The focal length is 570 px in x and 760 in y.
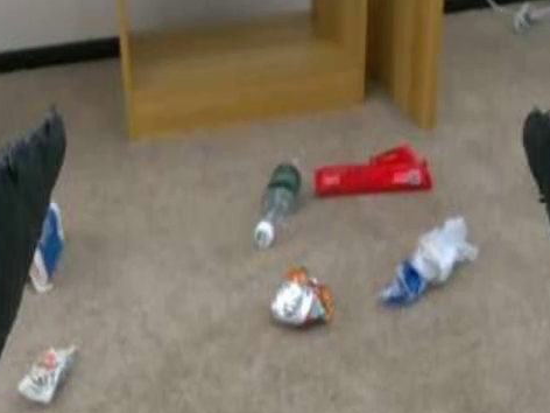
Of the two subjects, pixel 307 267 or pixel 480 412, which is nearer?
pixel 480 412

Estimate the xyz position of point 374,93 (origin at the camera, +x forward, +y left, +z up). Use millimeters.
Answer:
(1446, -257, 221)

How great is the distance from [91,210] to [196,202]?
20.4 centimetres

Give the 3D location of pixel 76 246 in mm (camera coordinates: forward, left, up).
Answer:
(993, 356, -53)

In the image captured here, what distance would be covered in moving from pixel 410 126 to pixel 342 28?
0.276 m

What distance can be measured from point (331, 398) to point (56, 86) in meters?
1.112

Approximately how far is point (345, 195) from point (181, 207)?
31.9 centimetres

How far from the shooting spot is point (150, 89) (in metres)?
1.287

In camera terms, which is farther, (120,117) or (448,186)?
(120,117)

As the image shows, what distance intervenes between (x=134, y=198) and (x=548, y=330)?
74.0cm

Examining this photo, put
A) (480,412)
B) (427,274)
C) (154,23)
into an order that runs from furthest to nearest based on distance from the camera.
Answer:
1. (154,23)
2. (427,274)
3. (480,412)

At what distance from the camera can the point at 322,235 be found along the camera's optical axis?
1.014 m

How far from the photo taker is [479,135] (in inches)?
50.18

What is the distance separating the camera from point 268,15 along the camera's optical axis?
1657mm

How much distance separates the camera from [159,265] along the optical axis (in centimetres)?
95.4

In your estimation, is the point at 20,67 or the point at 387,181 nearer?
the point at 387,181

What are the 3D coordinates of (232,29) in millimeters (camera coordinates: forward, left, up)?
(1576, 124, 382)

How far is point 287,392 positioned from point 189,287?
0.233 metres

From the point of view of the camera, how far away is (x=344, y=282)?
3.025 feet

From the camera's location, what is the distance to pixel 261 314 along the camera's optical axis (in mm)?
871

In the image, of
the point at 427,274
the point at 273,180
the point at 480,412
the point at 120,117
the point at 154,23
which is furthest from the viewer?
the point at 154,23

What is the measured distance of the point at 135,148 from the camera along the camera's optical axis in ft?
4.097

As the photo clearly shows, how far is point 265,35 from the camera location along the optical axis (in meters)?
1.534
